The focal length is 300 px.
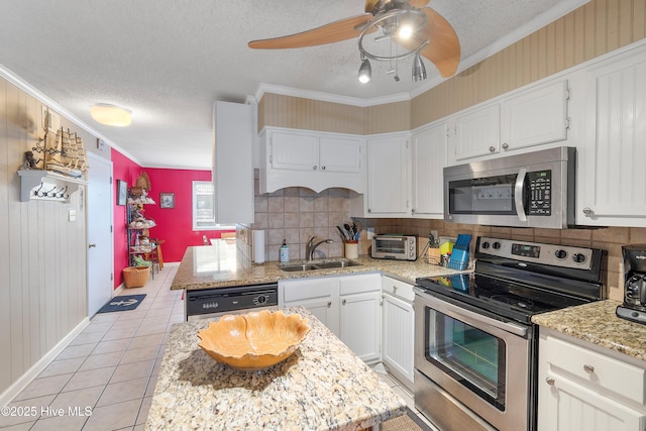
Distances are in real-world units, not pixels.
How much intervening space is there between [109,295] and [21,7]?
404 centimetres

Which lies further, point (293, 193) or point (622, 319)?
point (293, 193)

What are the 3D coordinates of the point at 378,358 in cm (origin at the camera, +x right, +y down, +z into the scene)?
(45, 117, 248)

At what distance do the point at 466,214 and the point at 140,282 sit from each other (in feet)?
17.4

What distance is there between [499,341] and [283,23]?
6.67ft

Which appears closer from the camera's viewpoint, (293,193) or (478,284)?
(478,284)

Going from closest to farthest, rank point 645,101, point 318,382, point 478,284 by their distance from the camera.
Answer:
point 318,382 < point 645,101 < point 478,284

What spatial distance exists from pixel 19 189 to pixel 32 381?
1.52 m

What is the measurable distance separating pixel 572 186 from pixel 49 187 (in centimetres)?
395

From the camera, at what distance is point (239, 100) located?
285 cm

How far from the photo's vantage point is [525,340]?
137 cm

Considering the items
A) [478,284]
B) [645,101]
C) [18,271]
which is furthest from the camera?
[18,271]

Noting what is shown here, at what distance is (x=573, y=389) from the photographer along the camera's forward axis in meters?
1.23

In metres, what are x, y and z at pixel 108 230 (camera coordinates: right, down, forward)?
(-3.17, 0.22, 4.48)

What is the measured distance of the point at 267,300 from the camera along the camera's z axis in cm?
217

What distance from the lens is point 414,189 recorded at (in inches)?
103

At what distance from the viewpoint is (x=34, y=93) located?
8.48 feet

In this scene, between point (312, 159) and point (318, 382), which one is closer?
point (318, 382)

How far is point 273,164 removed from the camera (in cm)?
251

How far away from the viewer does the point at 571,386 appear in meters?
1.24

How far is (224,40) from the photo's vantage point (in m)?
1.85

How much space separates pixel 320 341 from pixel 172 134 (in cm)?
393

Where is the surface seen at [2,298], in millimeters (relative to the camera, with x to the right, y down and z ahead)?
(-2265, 585, 2145)
